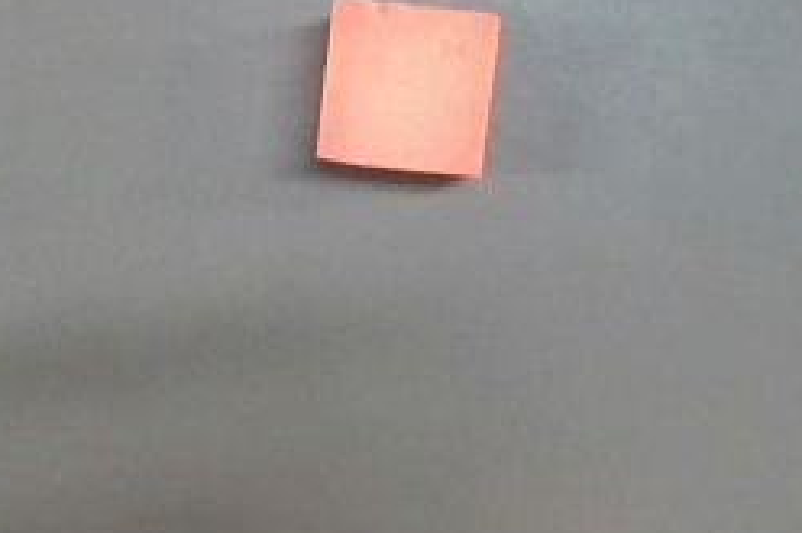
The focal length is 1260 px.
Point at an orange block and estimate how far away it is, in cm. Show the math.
Location: (409, 66)
Endpoints: (324, 78), (491, 96)
Size in pixels = sqrt((491 - 324)^2 + (96 - 78)^2) = 168 px
Actual size ≈ 6.2 cm
Distance from the camera = focal length * actual size / size in pixels = 1260 * 6.2 / 168 = 46.5 cm
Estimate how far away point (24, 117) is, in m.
0.518
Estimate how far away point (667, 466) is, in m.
0.542
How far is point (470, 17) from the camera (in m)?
0.456
